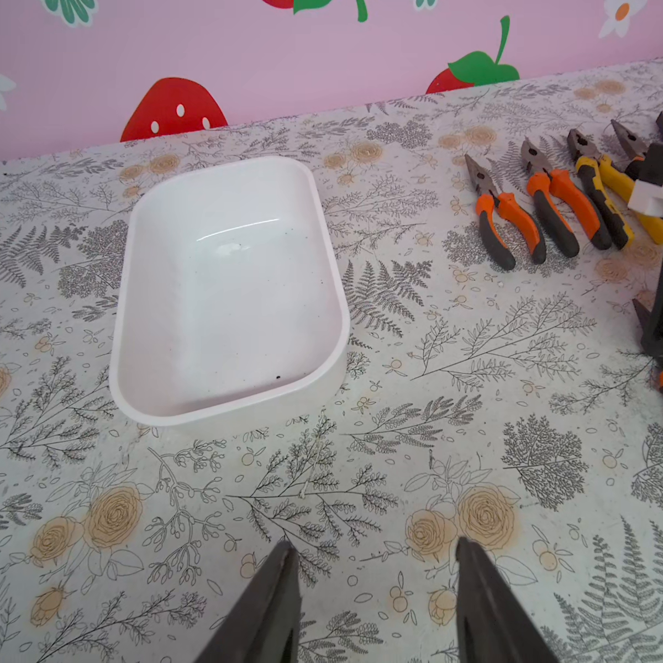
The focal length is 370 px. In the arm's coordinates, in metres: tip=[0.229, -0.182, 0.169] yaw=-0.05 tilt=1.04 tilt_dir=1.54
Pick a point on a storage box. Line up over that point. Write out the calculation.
Storage box: pixel (226, 414)
Where the gripper would land: (397, 581)
Gap right in the picture ≈ -0.102 m
Gap up in the picture ≈ 0.079 m
Picture right, in the arm's axes = (cos(yaw), sin(yaw)) = (cos(-0.05), sin(-0.05)) = (0.999, -0.050)
Picture up, in the arm's axes = (-sin(yaw), cos(yaw)) = (0.050, 0.999)
Move = gap right × picture right + gap up × picture up = -0.102 × (0.999, -0.050) + 0.079 × (0.050, 0.999) = (-0.098, 0.084) m
Goal = tip + move = (0.229, -0.182) + (-0.098, 0.084) = (0.131, -0.098) m
Distance to move = √((-0.098)² + 0.084²) = 0.129 m
Lined up before the move (within 0.02 m)? 0.129 ≥ 0.02, so no
